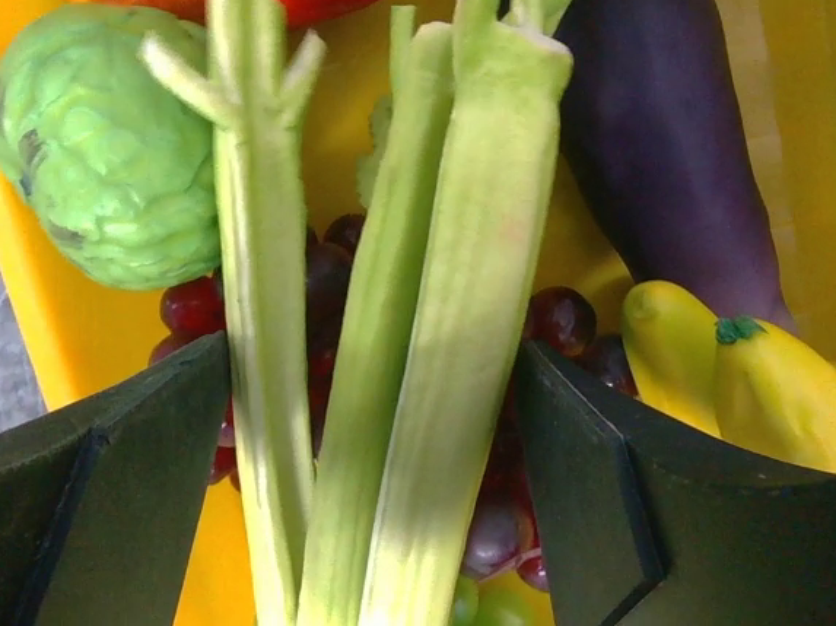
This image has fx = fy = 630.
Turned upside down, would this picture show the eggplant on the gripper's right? no
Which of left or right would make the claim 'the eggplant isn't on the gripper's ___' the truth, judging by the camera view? left
